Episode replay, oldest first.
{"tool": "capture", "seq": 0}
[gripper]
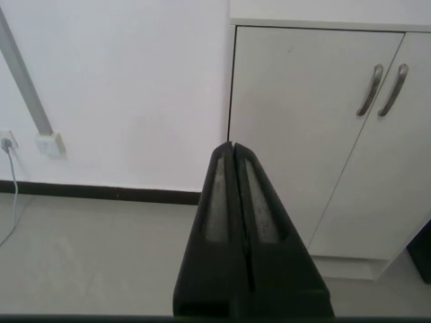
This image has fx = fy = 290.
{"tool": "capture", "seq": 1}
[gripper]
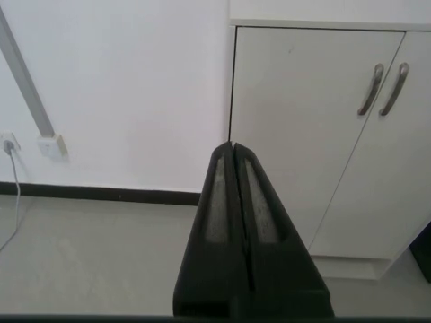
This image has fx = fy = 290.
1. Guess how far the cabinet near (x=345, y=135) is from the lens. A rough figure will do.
Around 21 inches.
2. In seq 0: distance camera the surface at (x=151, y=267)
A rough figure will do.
Around 36 inches.
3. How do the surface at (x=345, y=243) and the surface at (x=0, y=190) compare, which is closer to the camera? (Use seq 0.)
The surface at (x=345, y=243).
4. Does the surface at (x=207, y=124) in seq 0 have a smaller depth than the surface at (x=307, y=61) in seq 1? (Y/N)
N.
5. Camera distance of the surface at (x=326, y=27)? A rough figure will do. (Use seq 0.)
Around 16 inches.
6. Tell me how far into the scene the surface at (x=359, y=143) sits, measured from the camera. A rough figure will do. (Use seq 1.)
Around 21 inches.
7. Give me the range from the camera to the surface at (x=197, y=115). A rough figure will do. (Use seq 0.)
Around 33 inches.
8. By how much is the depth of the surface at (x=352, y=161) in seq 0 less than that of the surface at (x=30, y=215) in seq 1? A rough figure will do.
18 inches.
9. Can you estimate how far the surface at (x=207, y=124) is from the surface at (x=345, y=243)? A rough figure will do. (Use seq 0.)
Around 19 inches.
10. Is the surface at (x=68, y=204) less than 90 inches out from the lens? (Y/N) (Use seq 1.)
Y.
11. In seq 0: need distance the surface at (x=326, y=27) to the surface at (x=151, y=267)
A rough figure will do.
Around 31 inches.
